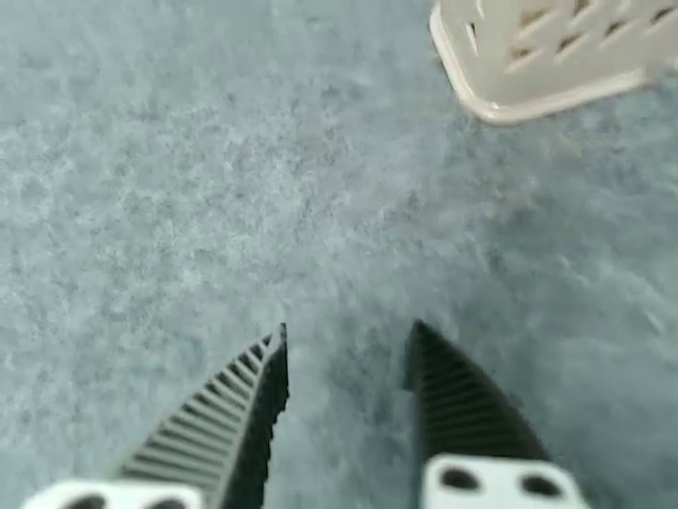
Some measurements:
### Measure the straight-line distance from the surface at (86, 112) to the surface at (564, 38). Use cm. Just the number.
19.2

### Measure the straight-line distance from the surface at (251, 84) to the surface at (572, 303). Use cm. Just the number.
14.9

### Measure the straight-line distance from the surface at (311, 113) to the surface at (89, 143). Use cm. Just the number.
9.7

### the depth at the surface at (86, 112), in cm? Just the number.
21.3

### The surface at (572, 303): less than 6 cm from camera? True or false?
false

